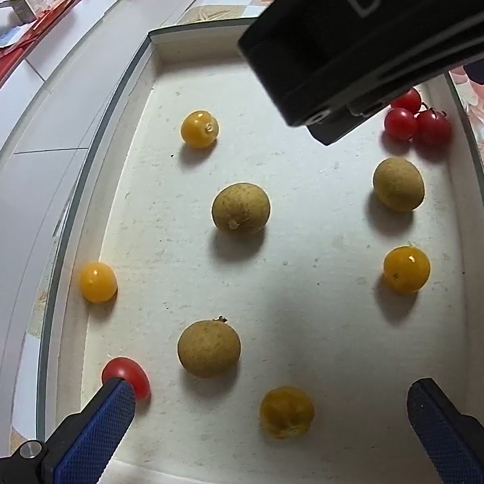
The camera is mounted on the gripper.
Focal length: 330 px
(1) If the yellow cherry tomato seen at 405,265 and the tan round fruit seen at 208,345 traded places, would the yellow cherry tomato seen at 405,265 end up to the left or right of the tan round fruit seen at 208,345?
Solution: left
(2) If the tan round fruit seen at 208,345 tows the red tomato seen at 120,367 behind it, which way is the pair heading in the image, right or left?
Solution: right
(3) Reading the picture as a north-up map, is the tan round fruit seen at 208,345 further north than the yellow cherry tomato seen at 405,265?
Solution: no
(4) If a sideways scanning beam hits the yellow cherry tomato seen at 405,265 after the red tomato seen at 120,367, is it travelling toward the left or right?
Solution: right
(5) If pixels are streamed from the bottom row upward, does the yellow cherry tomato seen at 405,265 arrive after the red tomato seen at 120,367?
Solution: yes
